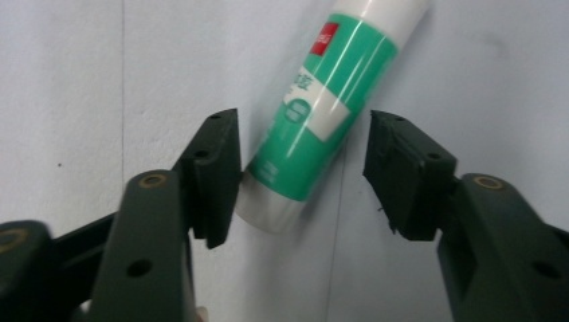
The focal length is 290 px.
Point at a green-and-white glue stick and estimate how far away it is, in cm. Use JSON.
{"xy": [368, 28], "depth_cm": 8.3}
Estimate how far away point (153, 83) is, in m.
0.119
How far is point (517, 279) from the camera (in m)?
0.049
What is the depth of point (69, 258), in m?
0.065
